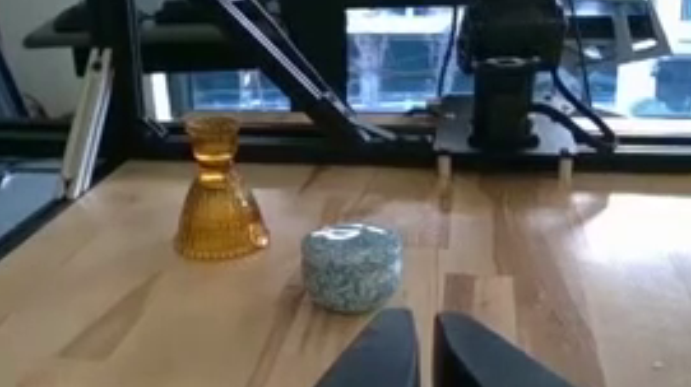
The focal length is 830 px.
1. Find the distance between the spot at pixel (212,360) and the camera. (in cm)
45.7 cm
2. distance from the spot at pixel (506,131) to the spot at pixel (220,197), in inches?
11.4 in
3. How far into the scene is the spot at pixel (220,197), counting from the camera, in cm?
59.2 cm
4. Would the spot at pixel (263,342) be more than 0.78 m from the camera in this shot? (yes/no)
no
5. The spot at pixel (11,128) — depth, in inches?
33.9 in
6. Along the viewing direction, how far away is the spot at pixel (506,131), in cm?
75.1 cm
